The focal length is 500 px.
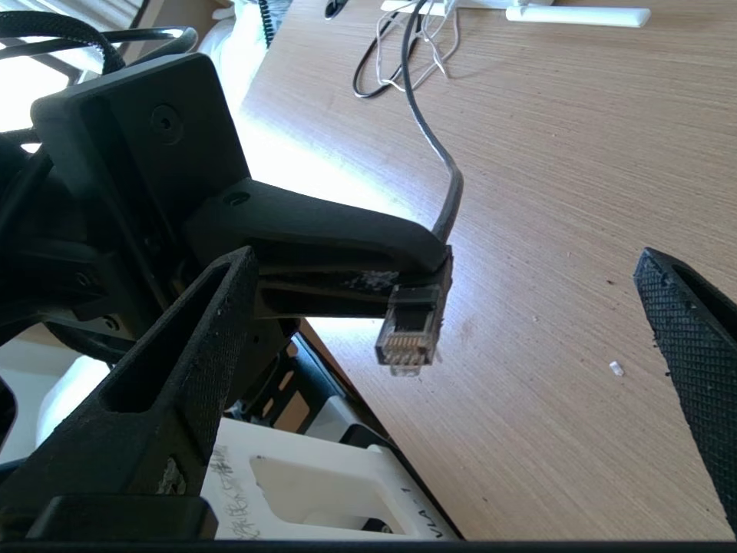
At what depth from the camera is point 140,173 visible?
0.139 meters

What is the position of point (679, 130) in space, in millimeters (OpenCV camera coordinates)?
(232, -110, 353)

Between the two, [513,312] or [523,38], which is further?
[523,38]

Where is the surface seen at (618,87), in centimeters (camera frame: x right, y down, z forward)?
(21.1, -16.1, 40.5)

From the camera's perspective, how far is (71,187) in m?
0.141

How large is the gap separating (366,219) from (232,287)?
4.4cm

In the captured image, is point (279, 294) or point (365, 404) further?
point (365, 404)

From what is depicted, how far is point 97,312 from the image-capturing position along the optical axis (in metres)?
0.151

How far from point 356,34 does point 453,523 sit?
752mm

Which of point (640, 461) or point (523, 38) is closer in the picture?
point (640, 461)

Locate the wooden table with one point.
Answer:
(605, 193)

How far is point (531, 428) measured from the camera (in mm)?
372

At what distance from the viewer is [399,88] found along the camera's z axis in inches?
26.65

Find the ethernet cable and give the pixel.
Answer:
[454,186]

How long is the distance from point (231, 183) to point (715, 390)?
14.1 cm

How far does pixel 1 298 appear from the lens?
0.519 feet

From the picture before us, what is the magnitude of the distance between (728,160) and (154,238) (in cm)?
35.9

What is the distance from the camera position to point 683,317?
9.2cm

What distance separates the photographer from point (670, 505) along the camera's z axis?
0.937ft
